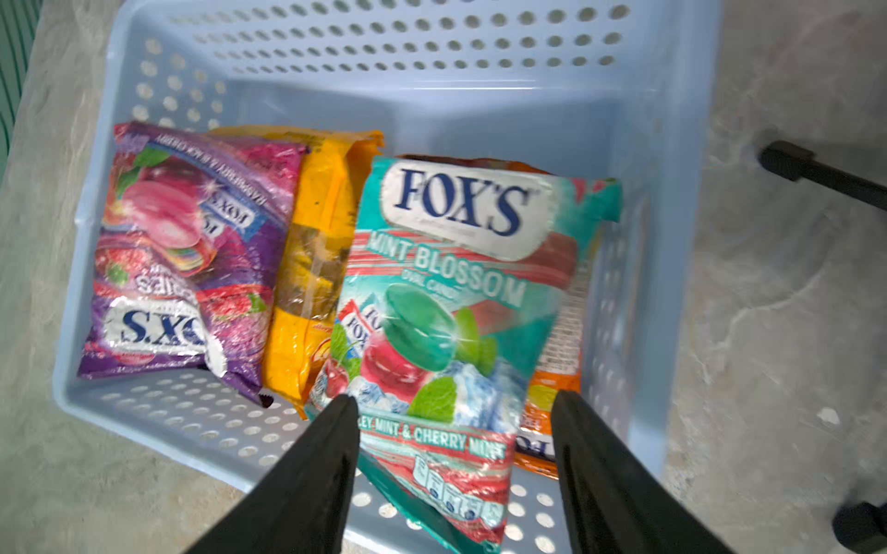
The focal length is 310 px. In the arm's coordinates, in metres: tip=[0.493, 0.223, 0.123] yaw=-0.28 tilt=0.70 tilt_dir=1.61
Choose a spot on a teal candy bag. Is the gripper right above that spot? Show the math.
Teal candy bag: pixel (469, 249)
Going straight down, the gripper lands at: (481, 420)
Error right in the picture ≈ -0.004 m
Error up in the picture ≈ 0.072 m
Picture right, in the arm's axes = (cos(yaw), sin(yaw)) = (cos(-0.28), sin(-0.28)) = (0.961, -0.276)
Picture up, in the arm's axes = (-sin(yaw), cos(yaw)) = (0.276, 0.961)
Move = error right × picture right + error up × picture up = -0.004 × (0.961, -0.276) + 0.072 × (0.276, 0.961) = (0.016, 0.070) m
Target = tip + move = (0.493, 0.223) + (0.016, 0.070) = (0.509, 0.293) m
Length of the move = √(0.016² + 0.070²) = 0.072 m
Lined up (within 0.02 m)? 0.072 ≥ 0.02, so no
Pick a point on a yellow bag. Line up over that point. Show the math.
Yellow bag: pixel (337, 164)
Going straight down, the gripper lands at: (481, 420)
Error right in the picture ≈ -0.088 m
Error up in the picture ≈ 0.131 m
Picture right, in the arm's axes = (cos(yaw), sin(yaw)) = (cos(-0.28), sin(-0.28)) = (0.961, -0.276)
Picture up, in the arm's axes = (-sin(yaw), cos(yaw)) = (0.276, 0.961)
Move = error right × picture right + error up × picture up = -0.088 × (0.961, -0.276) + 0.131 × (0.276, 0.961) = (-0.048, 0.150) m
Target = tip + move = (0.493, 0.223) + (-0.048, 0.150) = (0.445, 0.373) m
Length of the move = √((-0.048)² + 0.150²) = 0.157 m
Lined up to begin with (within 0.02 m)? 0.157 ≥ 0.02, so no
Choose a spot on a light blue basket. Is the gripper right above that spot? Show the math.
Light blue basket: pixel (571, 87)
Going straight down, the gripper lands at: (481, 420)
Error right in the picture ≈ 0.055 m
Error up in the picture ≈ 0.182 m
Picture right, in the arm's axes = (cos(yaw), sin(yaw)) = (cos(-0.28), sin(-0.28)) = (0.961, -0.276)
Picture up, in the arm's axes = (-sin(yaw), cos(yaw)) = (0.276, 0.961)
Move = error right × picture right + error up × picture up = 0.055 × (0.961, -0.276) + 0.182 × (0.276, 0.961) = (0.103, 0.160) m
Target = tip + move = (0.493, 0.223) + (0.103, 0.160) = (0.596, 0.383) m
Length of the move = √(0.103² + 0.160²) = 0.190 m
Lined up (within 0.02 m)? 0.190 ≥ 0.02, so no
